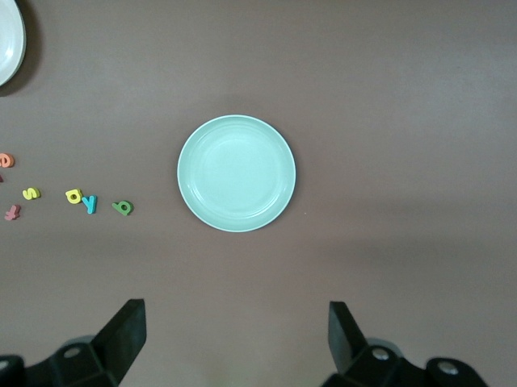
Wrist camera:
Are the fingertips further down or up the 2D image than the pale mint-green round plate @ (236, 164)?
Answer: Down
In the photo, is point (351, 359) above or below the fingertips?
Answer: Below
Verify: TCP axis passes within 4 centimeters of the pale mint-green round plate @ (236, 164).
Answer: Nope
